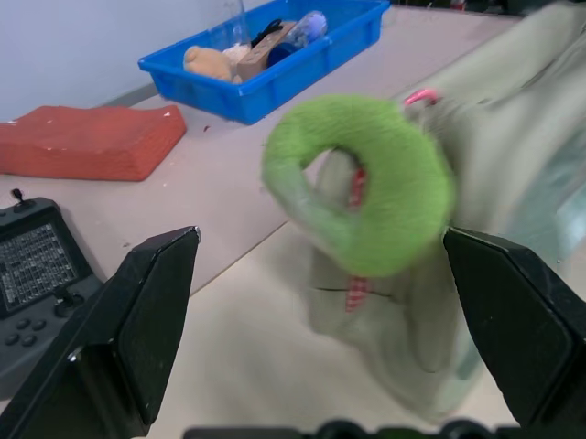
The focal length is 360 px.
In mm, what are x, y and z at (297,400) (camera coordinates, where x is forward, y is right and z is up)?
(215, 2, -107)

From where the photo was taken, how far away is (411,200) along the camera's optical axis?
0.104 m

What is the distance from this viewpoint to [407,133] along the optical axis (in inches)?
4.27

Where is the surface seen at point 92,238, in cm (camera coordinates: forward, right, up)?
(36.3, -20.5, -1.7)

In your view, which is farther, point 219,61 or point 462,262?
point 219,61

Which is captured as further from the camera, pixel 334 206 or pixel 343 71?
pixel 343 71

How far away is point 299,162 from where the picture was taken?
0.411 ft

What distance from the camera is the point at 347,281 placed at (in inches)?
6.34

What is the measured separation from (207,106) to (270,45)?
17.0 cm

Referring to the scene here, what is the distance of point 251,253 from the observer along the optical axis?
31.2cm

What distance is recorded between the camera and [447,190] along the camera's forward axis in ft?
0.347

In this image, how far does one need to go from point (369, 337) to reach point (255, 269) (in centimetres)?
13.9

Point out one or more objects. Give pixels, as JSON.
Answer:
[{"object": "fuzzy ring", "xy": [402, 174]}]

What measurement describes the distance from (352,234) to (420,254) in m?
0.021

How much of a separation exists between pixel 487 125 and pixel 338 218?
5.5 cm

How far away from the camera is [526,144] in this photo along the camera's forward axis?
109mm

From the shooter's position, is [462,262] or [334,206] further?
[334,206]

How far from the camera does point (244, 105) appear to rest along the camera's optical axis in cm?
46.1
